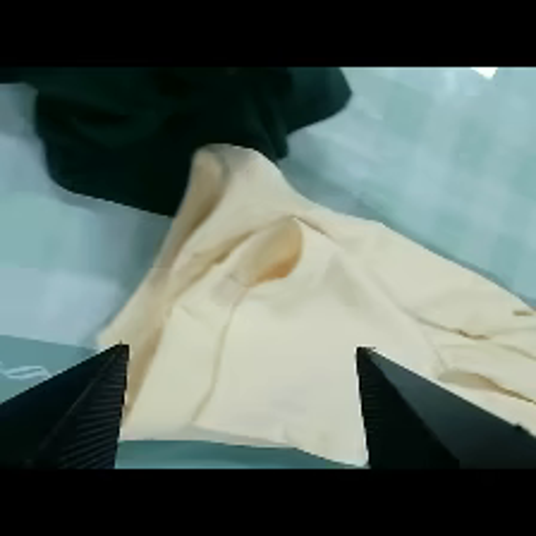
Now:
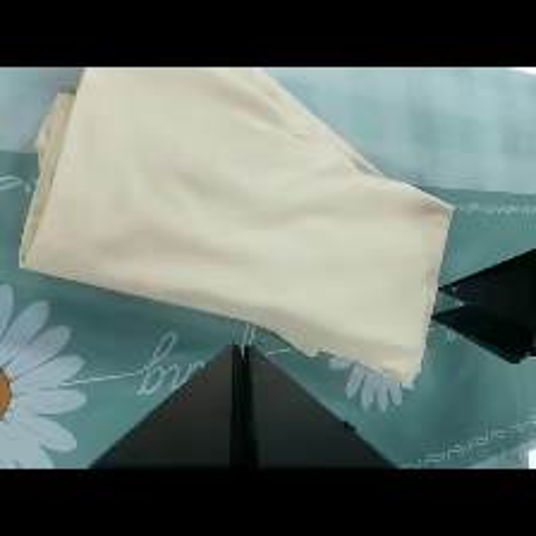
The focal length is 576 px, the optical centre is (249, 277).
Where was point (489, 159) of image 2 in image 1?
out of view
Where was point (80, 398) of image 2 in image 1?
out of view
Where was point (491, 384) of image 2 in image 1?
out of view
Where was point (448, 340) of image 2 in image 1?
out of view
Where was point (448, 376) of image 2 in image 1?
out of view
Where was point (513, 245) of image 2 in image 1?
out of view
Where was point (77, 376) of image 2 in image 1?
out of view
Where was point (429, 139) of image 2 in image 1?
out of view
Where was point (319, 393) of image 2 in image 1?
out of view
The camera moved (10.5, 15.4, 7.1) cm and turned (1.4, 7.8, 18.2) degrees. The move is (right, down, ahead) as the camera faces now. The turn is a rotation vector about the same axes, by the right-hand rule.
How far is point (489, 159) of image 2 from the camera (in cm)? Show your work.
Match in image 1: out of view, so can't triangulate
Depth by eye ≈ 61.1 cm
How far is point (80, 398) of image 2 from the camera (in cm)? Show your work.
Match in image 1: out of view, so can't triangulate
Depth by eye ≈ 33.0 cm
